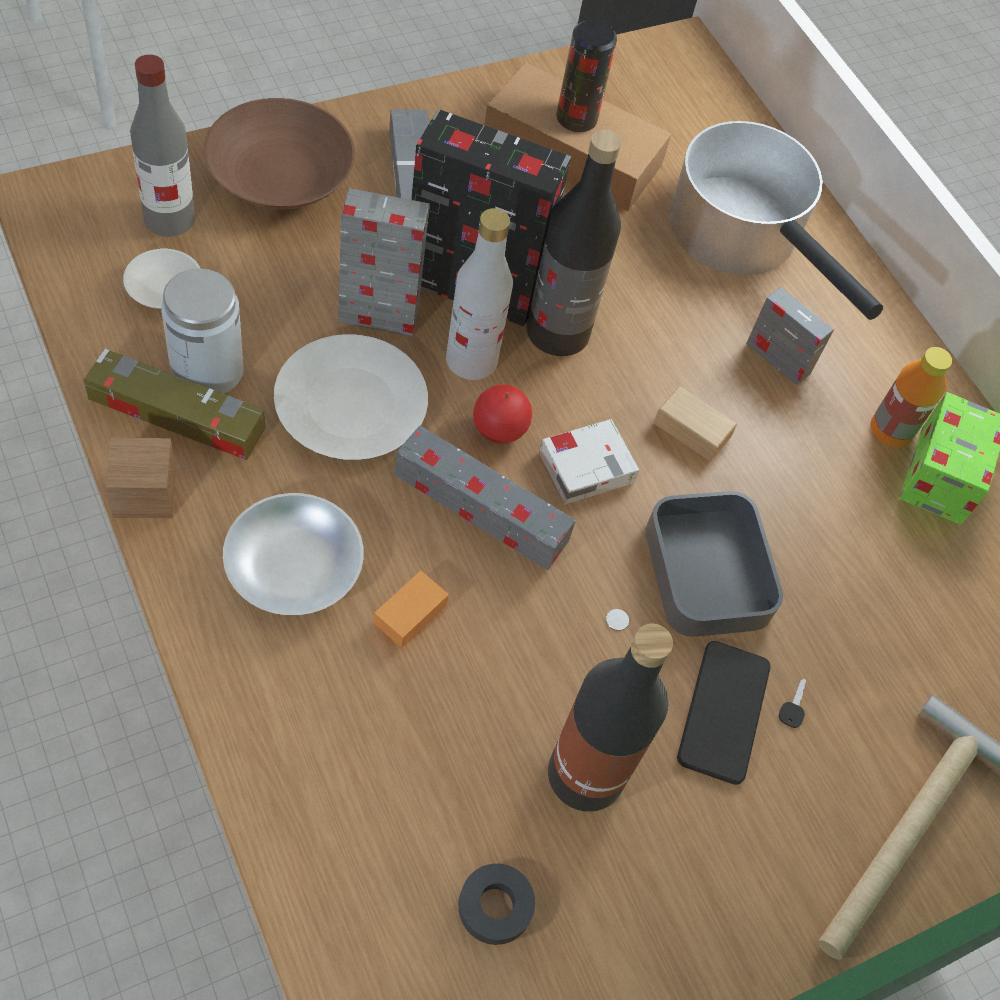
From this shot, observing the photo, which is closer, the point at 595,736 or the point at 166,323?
the point at 595,736

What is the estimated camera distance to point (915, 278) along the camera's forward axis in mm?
1648

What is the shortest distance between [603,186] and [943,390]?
44.6 cm

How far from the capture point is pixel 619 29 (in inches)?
119.38

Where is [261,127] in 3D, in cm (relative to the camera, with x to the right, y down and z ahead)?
(-29.7, -46.4, 166.2)

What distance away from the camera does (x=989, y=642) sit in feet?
4.672

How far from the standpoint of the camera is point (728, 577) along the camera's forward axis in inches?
56.03

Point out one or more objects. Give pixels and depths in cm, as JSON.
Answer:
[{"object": "box", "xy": [381, 261], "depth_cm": 144.1}, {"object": "bottle", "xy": [612, 723], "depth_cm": 110.8}]

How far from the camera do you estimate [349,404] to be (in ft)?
4.852

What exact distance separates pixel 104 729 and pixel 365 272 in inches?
43.34

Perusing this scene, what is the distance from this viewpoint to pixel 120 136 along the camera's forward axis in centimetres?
289.5

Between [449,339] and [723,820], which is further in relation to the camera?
[449,339]

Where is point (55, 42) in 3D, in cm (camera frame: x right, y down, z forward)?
(-100.6, -103.5, 301.9)

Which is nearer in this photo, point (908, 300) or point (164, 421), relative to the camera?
point (164, 421)

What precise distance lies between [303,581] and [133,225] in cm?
51.9

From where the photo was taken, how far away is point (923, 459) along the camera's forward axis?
1.460 meters

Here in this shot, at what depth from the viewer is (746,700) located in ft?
4.413

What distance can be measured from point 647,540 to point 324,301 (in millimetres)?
471
